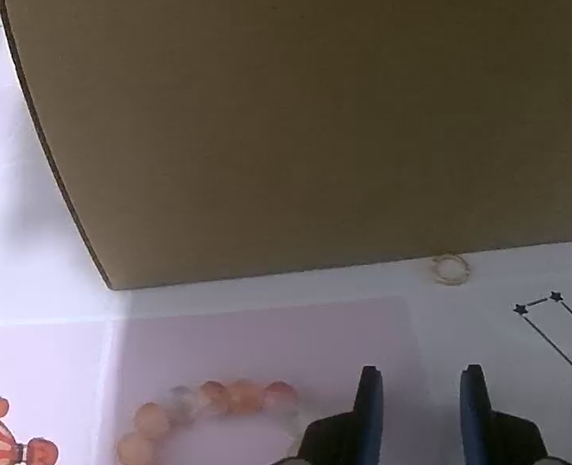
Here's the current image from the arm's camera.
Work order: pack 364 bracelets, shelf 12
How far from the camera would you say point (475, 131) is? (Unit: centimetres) 12.0
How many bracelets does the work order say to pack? 364 bracelets.
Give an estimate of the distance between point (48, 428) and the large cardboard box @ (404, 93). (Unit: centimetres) 13.7
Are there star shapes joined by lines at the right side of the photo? Yes, there are.
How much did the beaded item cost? The photo can't show that.
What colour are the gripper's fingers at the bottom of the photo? Black.
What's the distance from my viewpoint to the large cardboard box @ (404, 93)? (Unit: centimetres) 11.2
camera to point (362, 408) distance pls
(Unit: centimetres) 9.8
